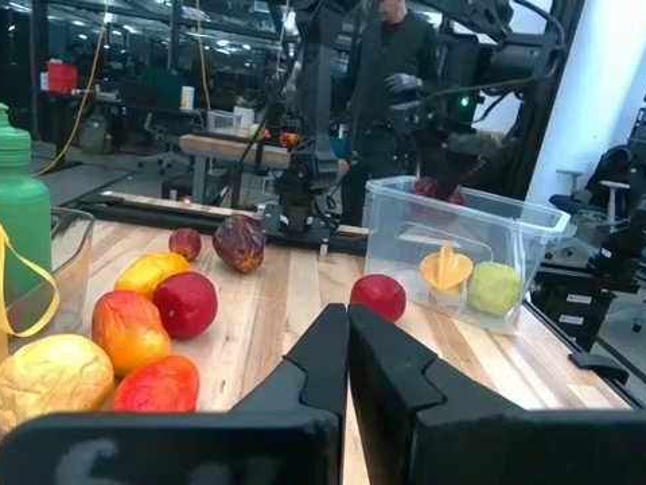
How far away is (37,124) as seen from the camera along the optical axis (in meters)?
4.310

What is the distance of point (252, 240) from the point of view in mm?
613

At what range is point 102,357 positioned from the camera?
305 millimetres

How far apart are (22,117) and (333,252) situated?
482.1 cm

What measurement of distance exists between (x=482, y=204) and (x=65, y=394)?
59.9 cm

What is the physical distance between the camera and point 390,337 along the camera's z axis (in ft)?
0.278

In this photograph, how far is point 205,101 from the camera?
434.3cm

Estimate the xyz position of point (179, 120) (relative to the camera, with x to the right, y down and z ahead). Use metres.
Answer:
(-1.417, -1.200, 4.267)

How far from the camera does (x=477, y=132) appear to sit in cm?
56.4

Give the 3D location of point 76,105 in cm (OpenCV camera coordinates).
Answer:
(-251.9, -139.2, 435.7)

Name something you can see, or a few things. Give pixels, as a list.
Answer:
- clear bin (469,249)

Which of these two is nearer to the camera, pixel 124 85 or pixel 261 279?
pixel 261 279

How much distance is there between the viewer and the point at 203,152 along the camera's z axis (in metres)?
2.041

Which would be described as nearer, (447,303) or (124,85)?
(447,303)

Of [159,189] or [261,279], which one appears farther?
[159,189]

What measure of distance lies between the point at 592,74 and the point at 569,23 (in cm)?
345.5

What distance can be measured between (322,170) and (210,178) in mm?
1952

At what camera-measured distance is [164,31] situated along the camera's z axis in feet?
13.827
